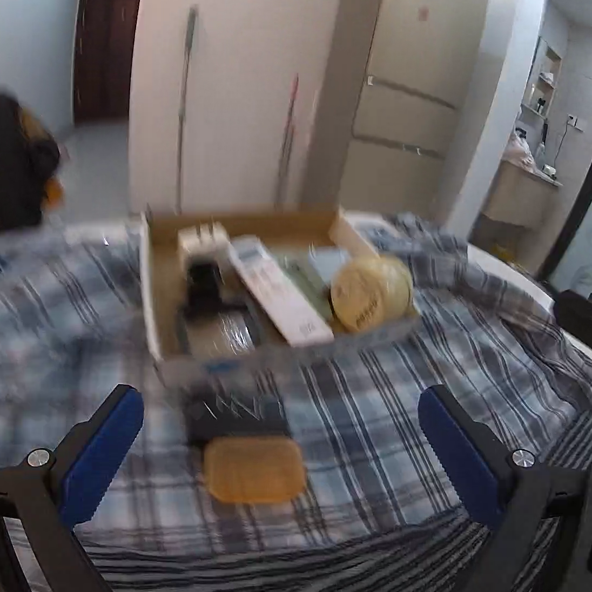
Prompt: Suppose a camera move to centre the white charger @ (198, 239) is too small. Which side of centre will the white charger @ (198, 239) still be on, left or right?
Response: Left

Prompt: If someone behind the camera can't find the tape roll @ (371, 294), should I say check to the left or right of the amber rectangular block @ (252, 469)?
Response: Right

Prompt: Swiping on a touchscreen showing this image from the tape roll @ (371, 294) straight over to the amber rectangular block @ (252, 469), would the swipe go left or right?
Response: Left

Prompt: If this picture were rotated 90 degrees clockwise, which of the white charger @ (198, 239) or the amber rectangular block @ (252, 469) would be further left?
Response: The amber rectangular block

Prompt: Rotate the picture 90 degrees anticlockwise: which edge, bottom or top, is the white charger @ (198, 239) now closer to?
Response: Bottom

Prompt: Suppose scene points in front of the lens get negative z values. Which object's z is the minimum of the two, the amber rectangular block @ (252, 469) or the white remote @ (276, 294)?
Response: The white remote

